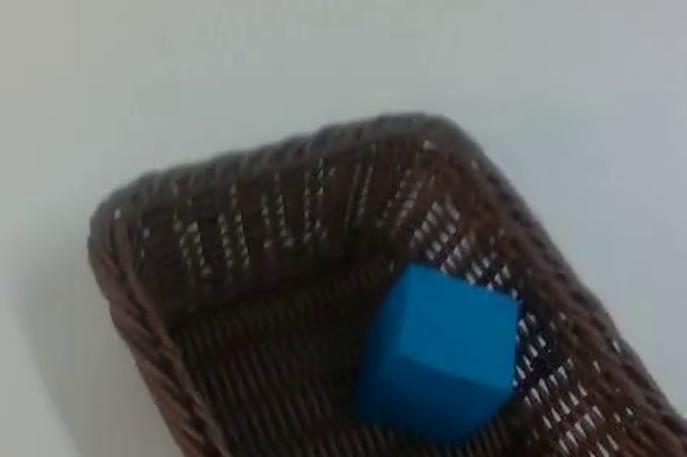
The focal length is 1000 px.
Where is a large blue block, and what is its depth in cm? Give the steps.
Pixel: (441, 339)
Edge pixels: (419, 435), (464, 282)
Size in pixels = √((464 − 419)² + (435 − 282)²) = 159 px
Physical size ≈ 6.7 cm
Depth = focal length × physical size / size in pixels = 1000 × 6.7 / 159 = 42.1 cm
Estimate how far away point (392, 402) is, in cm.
41.6
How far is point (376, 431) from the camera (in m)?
0.438
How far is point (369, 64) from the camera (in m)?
0.574
